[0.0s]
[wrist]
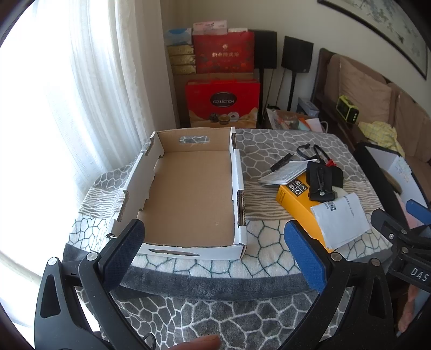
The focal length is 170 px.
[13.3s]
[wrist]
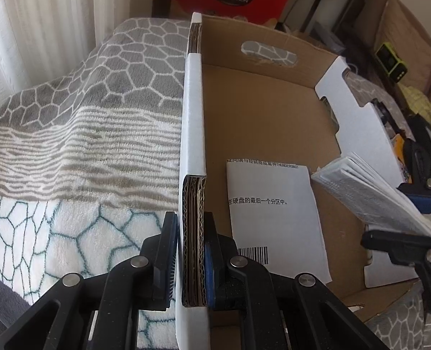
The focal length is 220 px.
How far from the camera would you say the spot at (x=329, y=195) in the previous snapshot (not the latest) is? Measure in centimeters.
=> 21.0 centimetres
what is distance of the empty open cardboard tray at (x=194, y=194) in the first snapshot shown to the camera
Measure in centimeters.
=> 29.4 centimetres
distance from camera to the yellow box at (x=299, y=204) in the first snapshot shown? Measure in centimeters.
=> 22.2 centimetres
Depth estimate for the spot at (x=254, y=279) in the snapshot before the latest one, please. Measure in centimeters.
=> 18.1 centimetres
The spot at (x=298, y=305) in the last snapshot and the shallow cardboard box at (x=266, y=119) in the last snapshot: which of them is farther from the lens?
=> the shallow cardboard box at (x=266, y=119) in the last snapshot
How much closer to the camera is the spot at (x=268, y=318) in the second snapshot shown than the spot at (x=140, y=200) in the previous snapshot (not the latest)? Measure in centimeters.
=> 20.5 centimetres
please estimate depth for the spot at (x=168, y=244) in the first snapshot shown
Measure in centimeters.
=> 22.5 centimetres
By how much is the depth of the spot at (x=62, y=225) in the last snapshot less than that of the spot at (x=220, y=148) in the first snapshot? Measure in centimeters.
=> 26.5 centimetres
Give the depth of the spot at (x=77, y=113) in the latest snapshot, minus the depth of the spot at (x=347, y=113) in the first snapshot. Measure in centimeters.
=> -40.8 centimetres
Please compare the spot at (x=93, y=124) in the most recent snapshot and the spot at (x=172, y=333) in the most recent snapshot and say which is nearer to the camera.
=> the spot at (x=172, y=333) in the most recent snapshot
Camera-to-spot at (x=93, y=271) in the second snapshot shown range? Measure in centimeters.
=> 12.1 centimetres
